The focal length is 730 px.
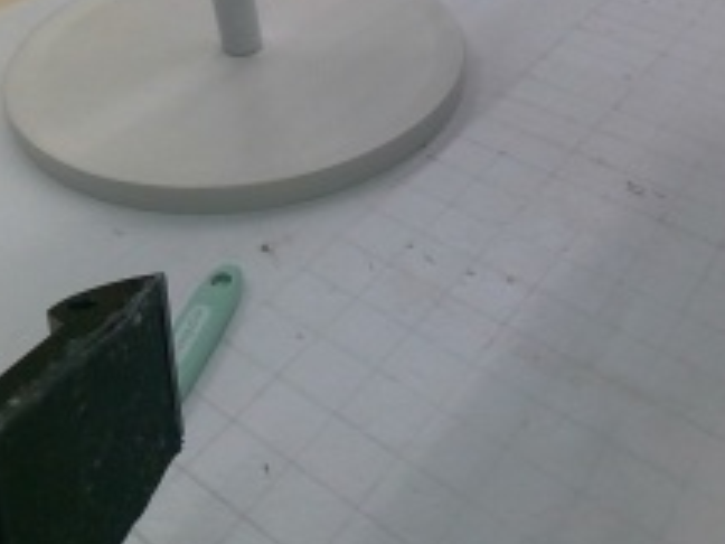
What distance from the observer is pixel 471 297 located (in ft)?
0.816

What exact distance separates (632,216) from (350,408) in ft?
0.442

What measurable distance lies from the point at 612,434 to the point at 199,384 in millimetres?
126

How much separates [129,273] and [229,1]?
0.446ft

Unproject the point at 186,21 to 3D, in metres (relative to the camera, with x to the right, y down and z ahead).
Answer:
(-0.086, -0.123, 0.366)

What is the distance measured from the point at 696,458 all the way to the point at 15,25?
0.382 metres

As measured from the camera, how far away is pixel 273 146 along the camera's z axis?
294mm

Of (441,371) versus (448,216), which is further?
(448,216)

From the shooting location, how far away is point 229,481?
20.7 cm

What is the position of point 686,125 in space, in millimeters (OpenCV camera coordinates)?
(144, -65, 311)

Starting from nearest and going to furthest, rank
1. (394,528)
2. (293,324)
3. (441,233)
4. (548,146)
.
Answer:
(394,528), (293,324), (441,233), (548,146)

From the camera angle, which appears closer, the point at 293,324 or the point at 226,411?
the point at 226,411

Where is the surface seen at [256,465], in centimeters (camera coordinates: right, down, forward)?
(-2.9, 5.5, 21.0)

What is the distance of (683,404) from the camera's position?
0.704 ft

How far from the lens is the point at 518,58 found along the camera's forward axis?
1.158ft

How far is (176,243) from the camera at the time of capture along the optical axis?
0.899 feet

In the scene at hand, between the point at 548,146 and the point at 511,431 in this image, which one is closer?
the point at 511,431

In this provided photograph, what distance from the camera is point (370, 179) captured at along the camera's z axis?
29.4cm

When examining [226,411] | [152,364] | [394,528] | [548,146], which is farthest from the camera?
[548,146]

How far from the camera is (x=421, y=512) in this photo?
19.7 centimetres

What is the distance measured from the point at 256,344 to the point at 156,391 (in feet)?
0.487

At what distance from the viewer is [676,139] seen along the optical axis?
30.5 cm

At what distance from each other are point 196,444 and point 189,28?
226 mm
